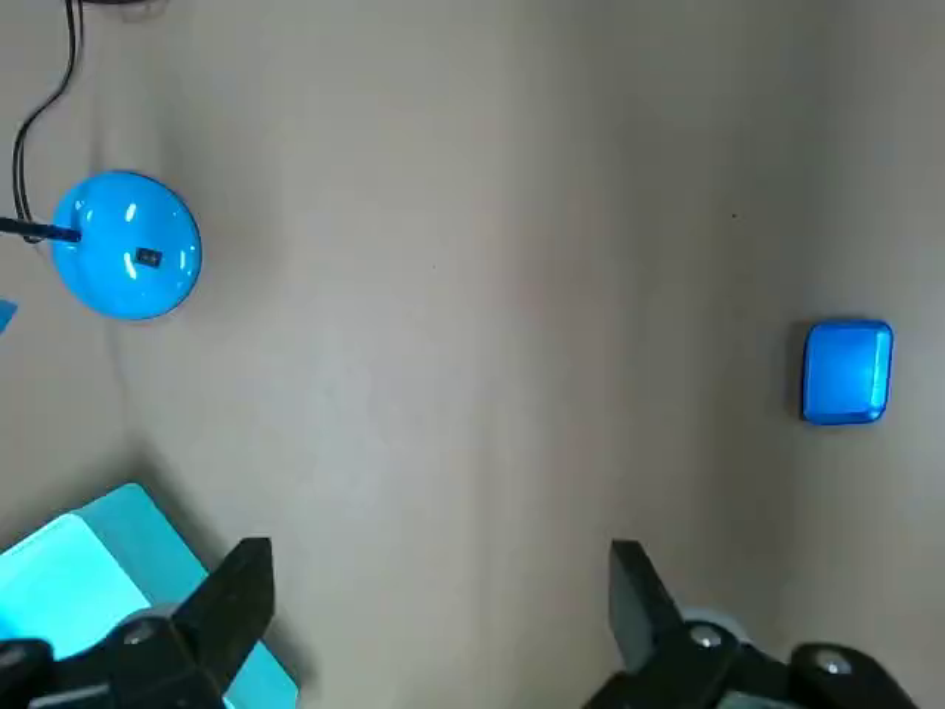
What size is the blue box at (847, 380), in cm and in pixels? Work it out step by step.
Actual span ≈ 10.2 cm
Endpoints: (847, 321), (847, 423)
Span in the image = 423 - 321 = 102 px
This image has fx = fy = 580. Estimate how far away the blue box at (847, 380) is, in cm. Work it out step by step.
Distance from the camera = focal length * actual span / span in the image = 580 * 10.2 / 102 = 58.0 cm
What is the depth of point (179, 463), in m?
0.601
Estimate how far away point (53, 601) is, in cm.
61.8
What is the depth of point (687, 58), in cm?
53.7
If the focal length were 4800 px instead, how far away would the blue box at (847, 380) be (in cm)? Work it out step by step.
Distance from the camera = focal length * actual span / span in the image = 4800 * 10.2 / 102 = 480.0 cm
